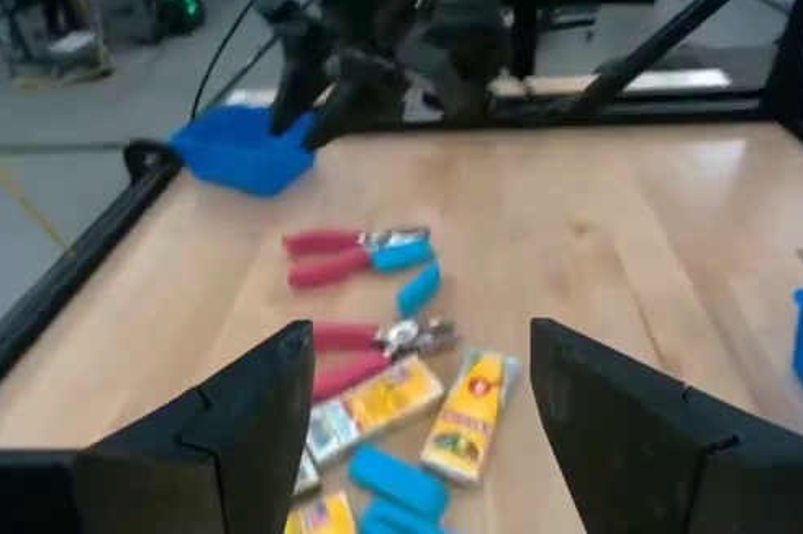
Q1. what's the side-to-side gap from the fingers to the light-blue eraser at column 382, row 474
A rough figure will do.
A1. left by 3 millimetres

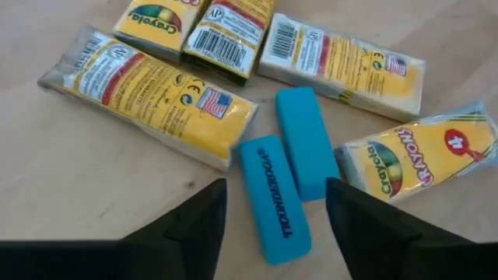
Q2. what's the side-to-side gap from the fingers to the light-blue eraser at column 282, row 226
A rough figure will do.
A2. right by 3 millimetres

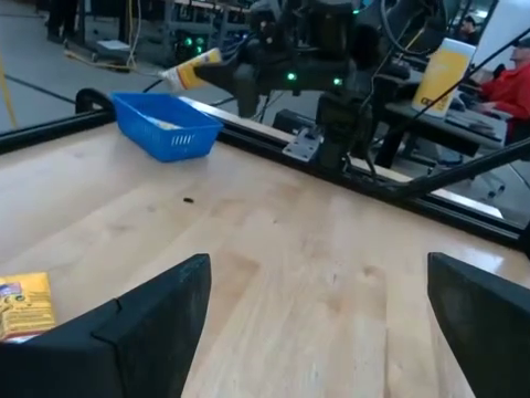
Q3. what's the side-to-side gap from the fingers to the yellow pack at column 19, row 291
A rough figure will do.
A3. left by 196 millimetres

